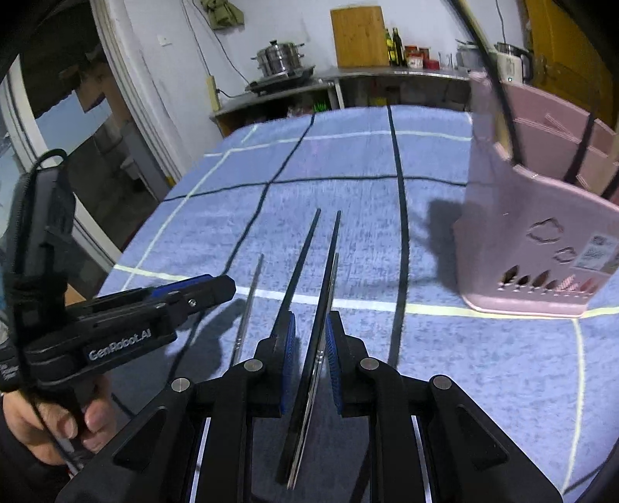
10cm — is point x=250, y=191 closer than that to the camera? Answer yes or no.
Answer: No
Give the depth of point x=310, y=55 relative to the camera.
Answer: Looking through the camera, point x=310, y=55 is about 109.3cm away.
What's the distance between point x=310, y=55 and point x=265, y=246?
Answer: Point x=310, y=55 and point x=265, y=246 sit about 154.7cm from each other.
